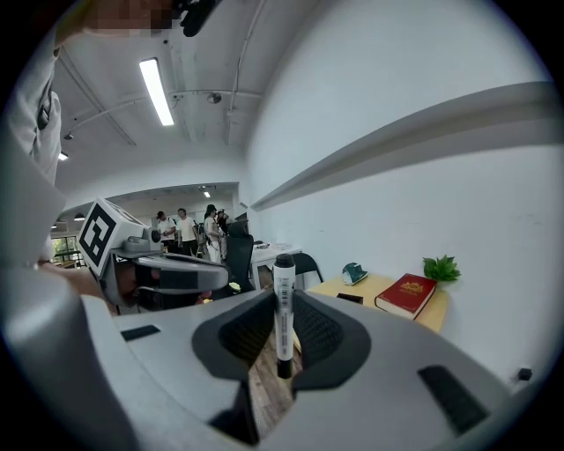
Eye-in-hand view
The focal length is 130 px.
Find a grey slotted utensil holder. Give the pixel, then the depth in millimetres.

I don't see a grey slotted utensil holder.

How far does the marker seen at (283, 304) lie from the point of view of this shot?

106 mm

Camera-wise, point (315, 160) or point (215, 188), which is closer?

Point (315, 160)

